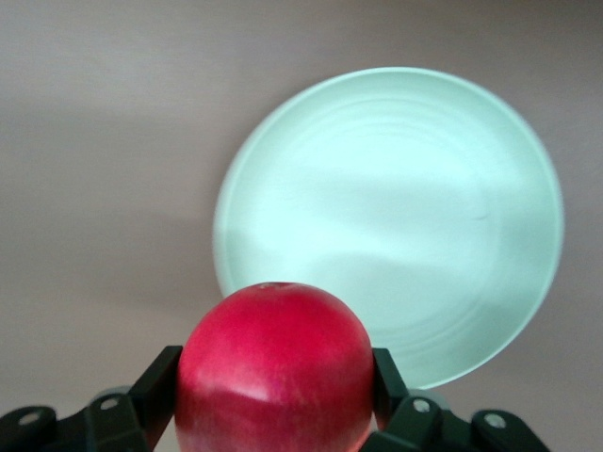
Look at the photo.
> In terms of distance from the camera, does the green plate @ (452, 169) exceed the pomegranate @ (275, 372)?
yes
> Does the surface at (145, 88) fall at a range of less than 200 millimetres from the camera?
no
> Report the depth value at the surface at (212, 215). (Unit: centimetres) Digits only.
27.0
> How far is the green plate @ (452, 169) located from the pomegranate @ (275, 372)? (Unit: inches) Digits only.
7.9
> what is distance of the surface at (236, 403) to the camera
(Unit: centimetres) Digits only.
10.9
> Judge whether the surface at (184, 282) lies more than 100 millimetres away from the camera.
yes
